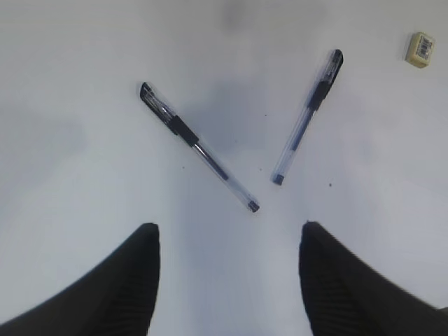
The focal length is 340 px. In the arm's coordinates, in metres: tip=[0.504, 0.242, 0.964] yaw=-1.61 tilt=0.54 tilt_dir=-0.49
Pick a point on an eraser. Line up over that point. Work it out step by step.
Eraser: pixel (420, 48)
Where the gripper would land: (174, 216)
Offset right in the image ≈ 0.249 m
Offset up in the image ≈ 0.171 m
Image right, in the arm's axes = (cos(yaw), sin(yaw)) = (cos(-1.61), sin(-1.61)) = (-0.039, -0.999)
Image up, in the arm's axes = (-sin(yaw), cos(yaw)) = (0.999, -0.039)
Move = offset right × image right + offset up × image up = 0.249 × (-0.039, -0.999) + 0.171 × (0.999, -0.039) = (0.161, -0.255) m
Goal = tip + move = (0.504, 0.242) + (0.161, -0.255) = (0.665, -0.013) m
Length of the move = √(0.161² + (-0.255)²) = 0.302 m
Lined up before moving (within 0.02 m)? 0.302 ≥ 0.02, so no
